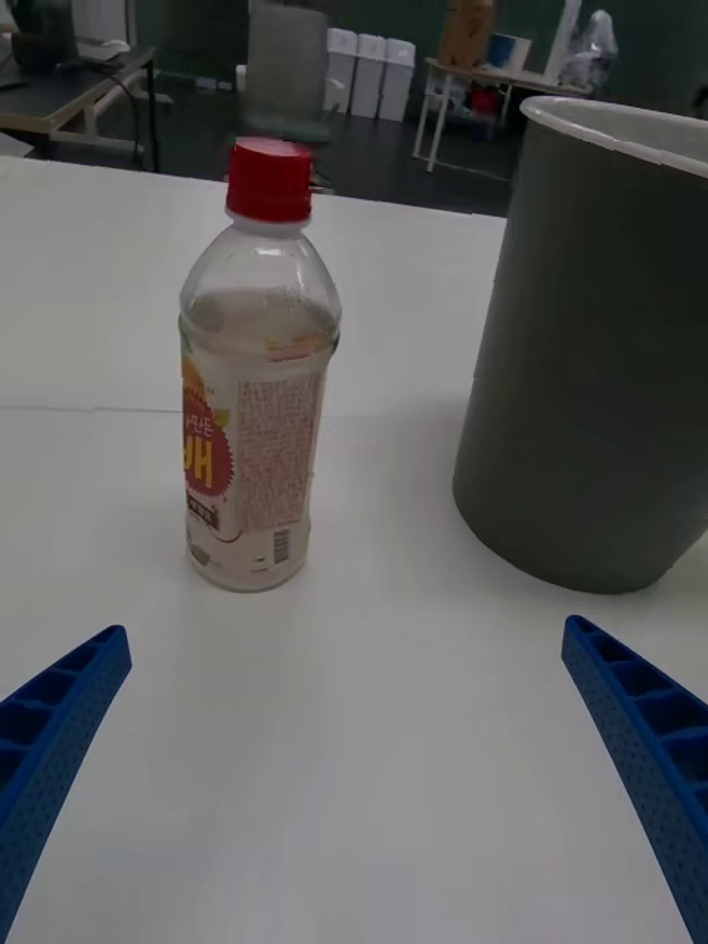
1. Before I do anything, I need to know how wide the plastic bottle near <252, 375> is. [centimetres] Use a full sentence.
The width across the plastic bottle near <252, 375> works out to 6.1 cm.
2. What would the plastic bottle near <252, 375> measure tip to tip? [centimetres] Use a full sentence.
The estimated length of the plastic bottle near <252, 375> is 21.2 cm.
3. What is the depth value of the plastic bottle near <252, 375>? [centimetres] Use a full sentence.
The camera depth at the plastic bottle near <252, 375> is 23.0 cm.
